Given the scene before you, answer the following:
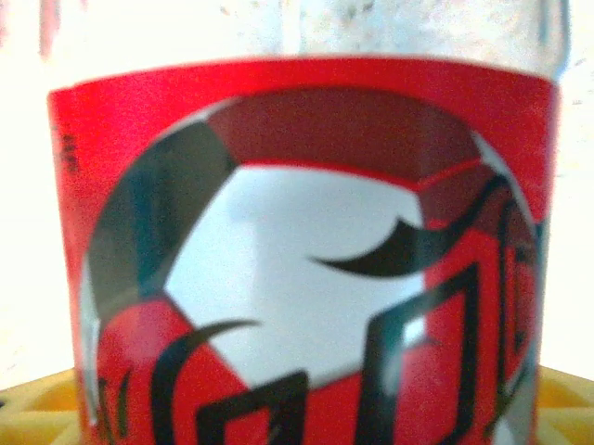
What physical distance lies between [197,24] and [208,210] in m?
0.112

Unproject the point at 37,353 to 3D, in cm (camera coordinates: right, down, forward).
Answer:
(-10.4, 5.1, 14.3)

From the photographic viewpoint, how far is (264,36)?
129 mm

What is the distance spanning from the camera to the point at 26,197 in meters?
0.138

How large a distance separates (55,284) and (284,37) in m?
0.128

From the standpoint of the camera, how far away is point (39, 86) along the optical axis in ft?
0.438

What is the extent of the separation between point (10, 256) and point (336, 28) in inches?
5.93

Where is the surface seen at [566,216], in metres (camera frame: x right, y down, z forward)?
(0.098, -0.004, 0.131)

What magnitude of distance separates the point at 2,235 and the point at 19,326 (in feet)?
0.120

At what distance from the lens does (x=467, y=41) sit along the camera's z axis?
0.127m

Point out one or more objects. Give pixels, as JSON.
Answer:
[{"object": "red-labelled bottle", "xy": [297, 250]}]

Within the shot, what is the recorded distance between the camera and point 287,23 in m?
0.129

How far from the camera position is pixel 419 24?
12.7 centimetres

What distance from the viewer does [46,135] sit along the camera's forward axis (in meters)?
0.135

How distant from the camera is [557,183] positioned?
0.130 meters
